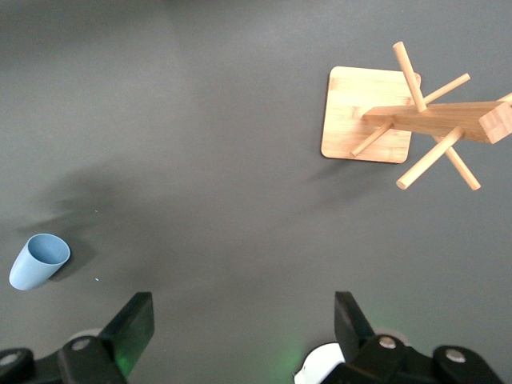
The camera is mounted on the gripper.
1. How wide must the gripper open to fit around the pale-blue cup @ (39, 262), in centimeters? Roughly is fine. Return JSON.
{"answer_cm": 8}
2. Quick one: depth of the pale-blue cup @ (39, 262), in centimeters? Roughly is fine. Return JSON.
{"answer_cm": 58}
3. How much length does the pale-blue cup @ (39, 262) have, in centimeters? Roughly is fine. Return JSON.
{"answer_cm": 13}
